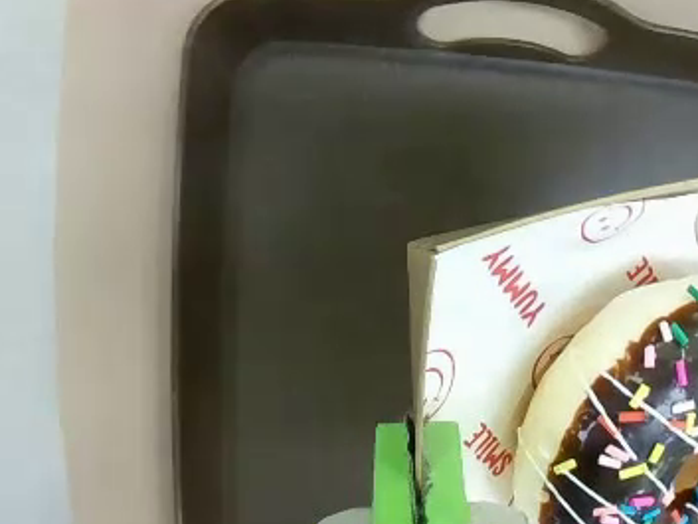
real distance the surface at (392, 418) to the surface at (153, 360) (millimeters): 121
greater camera distance (the surface at (554, 297), the surface at (50, 133)): surface at (50, 133)
the surface at (378, 8) to the surface at (64, 337) dist (millimeters): 223
